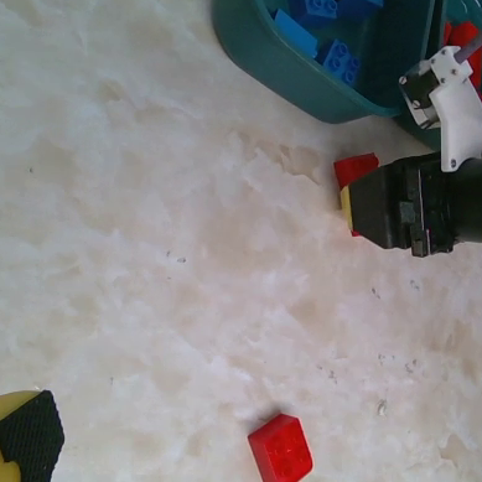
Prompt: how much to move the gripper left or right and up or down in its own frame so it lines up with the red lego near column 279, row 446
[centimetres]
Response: 1.2 centimetres left, 18.9 centimetres down

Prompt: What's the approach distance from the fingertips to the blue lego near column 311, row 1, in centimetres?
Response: Approx. 34.4 centimetres

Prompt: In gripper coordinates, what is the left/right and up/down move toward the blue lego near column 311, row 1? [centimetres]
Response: 1.0 centimetres right, 7.3 centimetres up

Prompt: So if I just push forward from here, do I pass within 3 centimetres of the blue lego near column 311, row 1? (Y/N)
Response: N

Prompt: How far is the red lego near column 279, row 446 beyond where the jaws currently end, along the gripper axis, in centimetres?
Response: Approx. 15.8 centimetres

